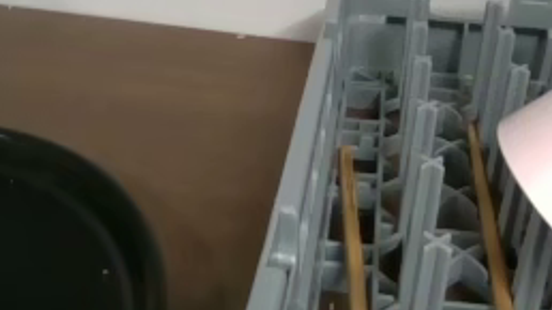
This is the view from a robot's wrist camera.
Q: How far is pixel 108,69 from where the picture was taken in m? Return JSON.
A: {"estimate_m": 0.595}
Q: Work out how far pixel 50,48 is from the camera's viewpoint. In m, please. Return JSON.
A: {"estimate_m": 0.625}
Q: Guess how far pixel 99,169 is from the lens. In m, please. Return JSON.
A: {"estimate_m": 0.420}
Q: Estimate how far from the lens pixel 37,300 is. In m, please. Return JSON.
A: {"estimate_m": 0.359}
